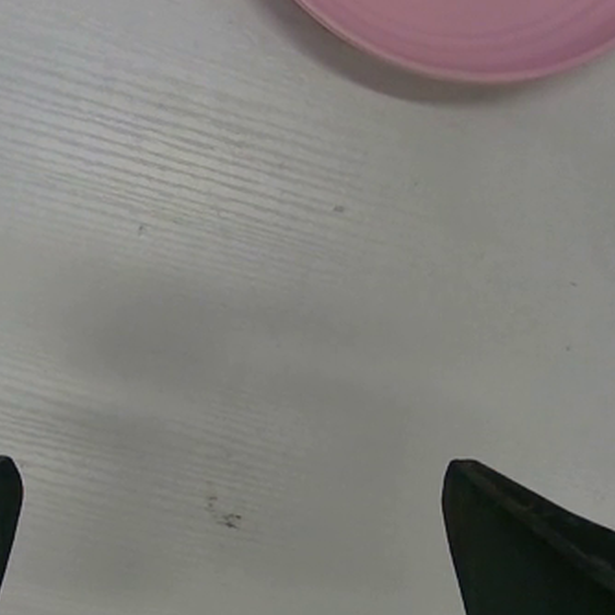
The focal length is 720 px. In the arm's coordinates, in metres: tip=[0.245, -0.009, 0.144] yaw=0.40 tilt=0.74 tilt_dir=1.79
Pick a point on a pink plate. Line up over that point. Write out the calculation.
Pink plate: pixel (472, 10)
Where the gripper would land: (188, 380)
Offset right in the picture ≈ 0.105 m
Offset up in the picture ≈ 0.137 m
Picture right, in the arm's axes = (cos(yaw), sin(yaw)) = (cos(0.40), sin(0.40)) = (0.921, 0.389)
Picture up, in the arm's axes = (-sin(yaw), cos(yaw)) = (-0.389, 0.921)
Move = offset right × picture right + offset up × picture up = 0.105 × (0.921, 0.389) + 0.137 × (-0.389, 0.921) = (0.043, 0.167) m
Goal = tip + move = (0.245, -0.009) + (0.043, 0.167) = (0.288, 0.158) m
Length of the move = √(0.043² + 0.167²) = 0.172 m
Already lined up (within 0.02 m)? 0.172 ≥ 0.02, so no
